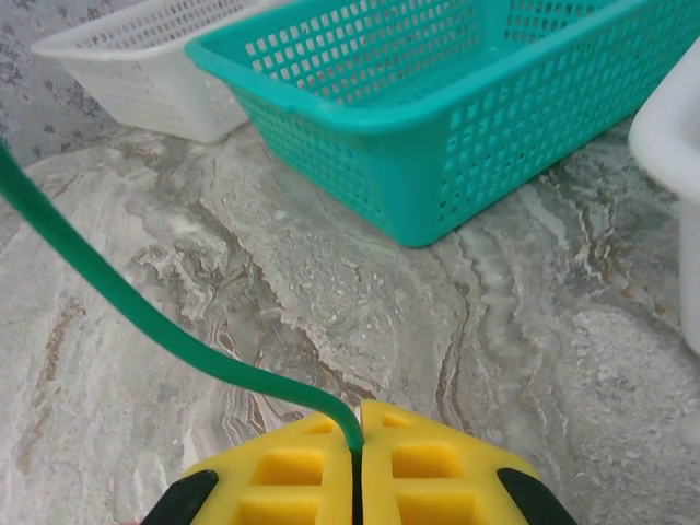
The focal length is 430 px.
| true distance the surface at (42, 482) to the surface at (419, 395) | 0.177 meters |
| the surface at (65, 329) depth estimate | 0.268 meters |
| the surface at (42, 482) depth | 0.193 meters |
